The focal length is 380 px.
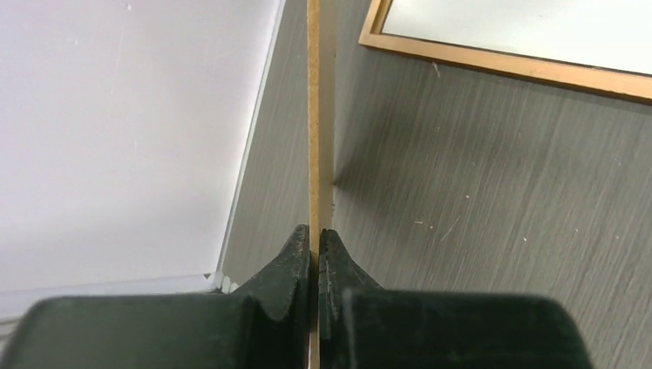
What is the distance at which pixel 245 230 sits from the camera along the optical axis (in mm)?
691

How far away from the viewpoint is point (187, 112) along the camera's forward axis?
629 millimetres

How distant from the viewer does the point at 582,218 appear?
1.139ft

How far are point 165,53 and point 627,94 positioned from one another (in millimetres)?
580

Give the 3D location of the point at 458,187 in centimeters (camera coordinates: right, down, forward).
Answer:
(15.0, 0.4, 42.9)

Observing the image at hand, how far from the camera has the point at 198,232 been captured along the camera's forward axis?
711mm

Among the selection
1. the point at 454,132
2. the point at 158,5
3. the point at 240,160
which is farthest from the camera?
the point at 240,160

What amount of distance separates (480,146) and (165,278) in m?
0.59

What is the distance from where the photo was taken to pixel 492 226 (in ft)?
1.31

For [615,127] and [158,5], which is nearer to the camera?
[615,127]

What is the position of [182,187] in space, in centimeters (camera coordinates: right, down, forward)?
(-25.5, 0.6, 66.4)

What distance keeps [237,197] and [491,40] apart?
1.624 ft

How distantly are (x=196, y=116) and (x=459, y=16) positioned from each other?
434 millimetres

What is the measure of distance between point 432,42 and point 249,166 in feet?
1.25

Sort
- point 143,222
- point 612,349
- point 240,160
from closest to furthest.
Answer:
point 612,349, point 143,222, point 240,160

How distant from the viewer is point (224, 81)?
65.8 centimetres

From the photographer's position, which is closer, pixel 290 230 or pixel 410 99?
pixel 410 99

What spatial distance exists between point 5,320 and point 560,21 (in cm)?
76.8

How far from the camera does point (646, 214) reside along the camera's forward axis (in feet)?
1.04

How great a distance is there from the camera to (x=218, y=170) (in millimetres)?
702

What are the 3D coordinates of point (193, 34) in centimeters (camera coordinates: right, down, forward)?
(-21.2, -23.9, 59.9)

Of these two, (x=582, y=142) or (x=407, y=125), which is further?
(x=407, y=125)

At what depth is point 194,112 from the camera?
2.095 feet
